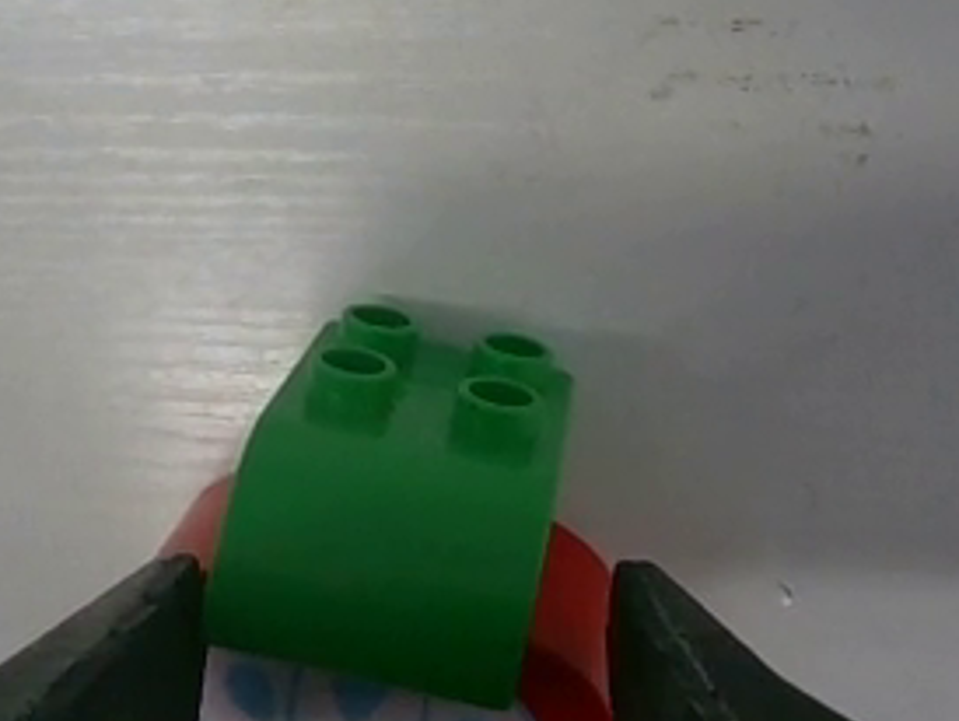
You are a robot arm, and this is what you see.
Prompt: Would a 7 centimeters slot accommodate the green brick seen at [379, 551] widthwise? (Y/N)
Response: Y

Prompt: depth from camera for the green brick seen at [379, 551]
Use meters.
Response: 0.131

